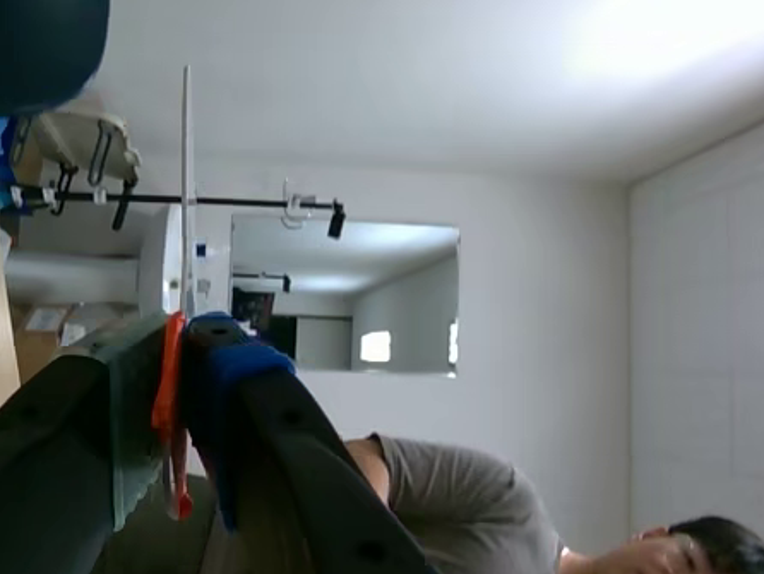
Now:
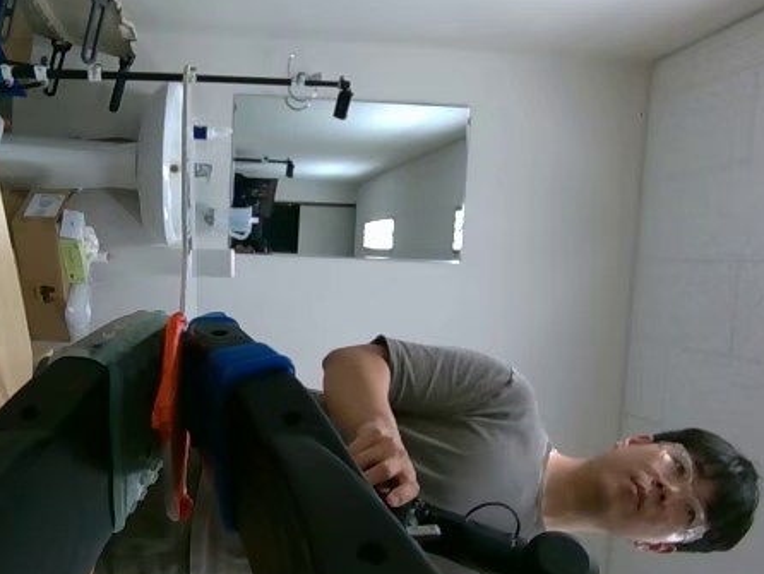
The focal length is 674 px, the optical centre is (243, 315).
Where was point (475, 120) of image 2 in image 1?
[464, 239]
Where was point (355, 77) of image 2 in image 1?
[348, 200]
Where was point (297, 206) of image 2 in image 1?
[294, 319]
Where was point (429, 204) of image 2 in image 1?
[423, 318]
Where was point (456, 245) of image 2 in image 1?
[452, 358]
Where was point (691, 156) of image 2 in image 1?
[674, 272]
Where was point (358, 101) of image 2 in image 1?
[351, 221]
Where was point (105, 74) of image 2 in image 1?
[109, 196]
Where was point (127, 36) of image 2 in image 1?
[131, 161]
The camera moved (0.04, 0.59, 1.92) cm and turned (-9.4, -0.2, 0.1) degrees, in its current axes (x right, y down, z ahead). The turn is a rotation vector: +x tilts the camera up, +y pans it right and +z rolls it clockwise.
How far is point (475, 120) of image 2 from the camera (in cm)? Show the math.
Match in image 1: (464, 239)
Lens distortion: small
Without the rotation = (464, 239) rotated by (9.4, 0.2, -0.1) degrees = (474, 123)
Disparity in y = 123 - 120 = 3 px, too small to triangulate
Estimated depth ~ 239.4 cm
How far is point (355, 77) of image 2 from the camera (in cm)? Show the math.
Match in image 1: (348, 200)
Lens distortion: small
Without the rotation = (348, 200) rotated by (9.4, 0.2, -0.1) degrees = (355, 82)
Disparity in y = 82 - 77 = 5 px, too small to triangulate
Estimated depth ~ 238.8 cm
